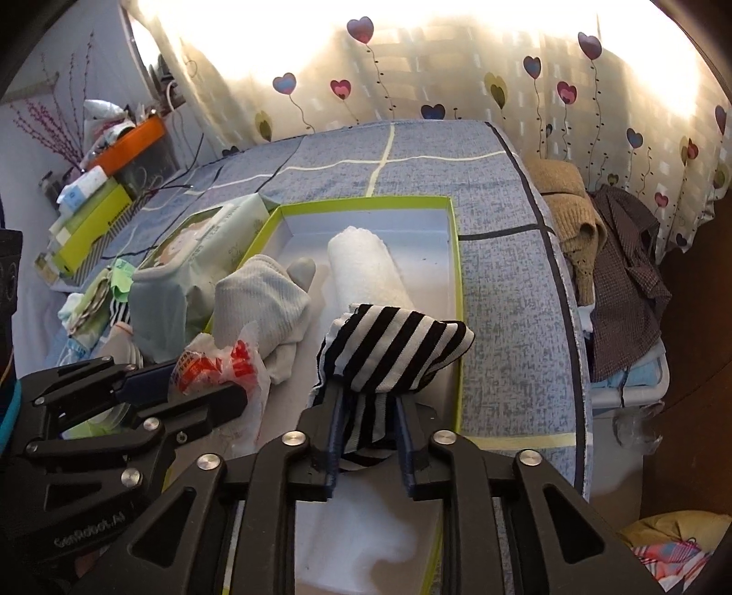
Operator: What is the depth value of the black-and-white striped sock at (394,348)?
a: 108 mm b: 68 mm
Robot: a
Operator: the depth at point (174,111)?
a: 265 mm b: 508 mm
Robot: b
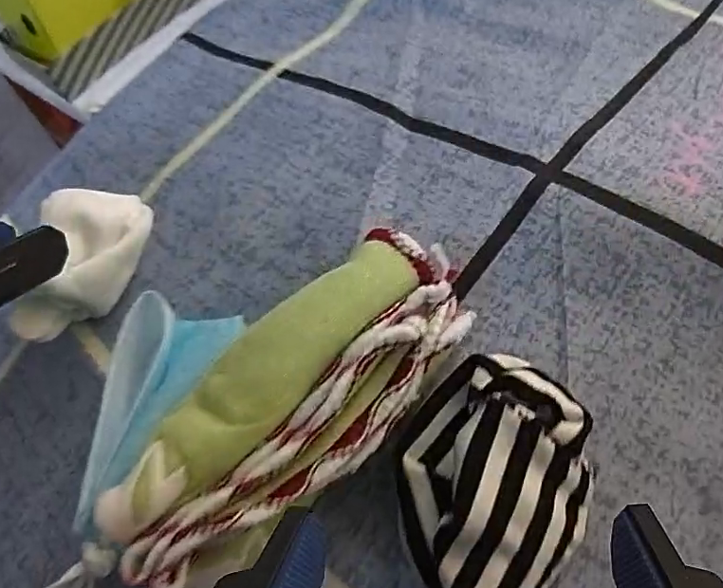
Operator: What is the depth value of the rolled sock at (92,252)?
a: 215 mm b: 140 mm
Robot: a
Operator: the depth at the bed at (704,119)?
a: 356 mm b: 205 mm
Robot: b
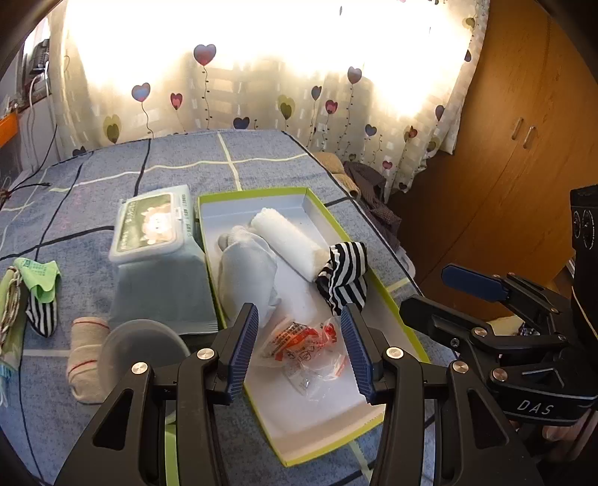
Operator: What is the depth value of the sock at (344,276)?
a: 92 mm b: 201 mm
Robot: b
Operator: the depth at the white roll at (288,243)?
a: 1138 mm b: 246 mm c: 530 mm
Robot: b
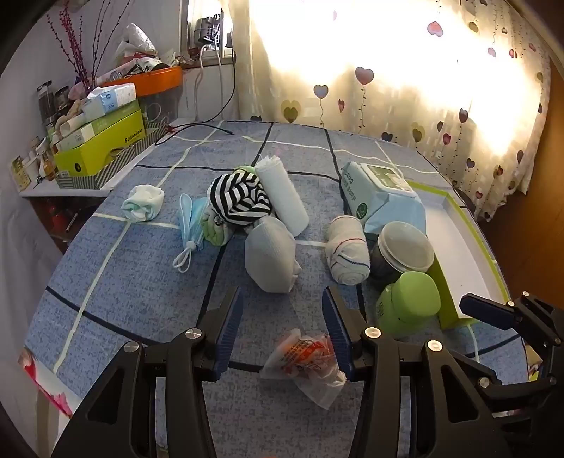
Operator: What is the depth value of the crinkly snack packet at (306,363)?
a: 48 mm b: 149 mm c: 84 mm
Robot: b
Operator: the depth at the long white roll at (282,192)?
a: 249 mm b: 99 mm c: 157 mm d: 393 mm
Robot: a
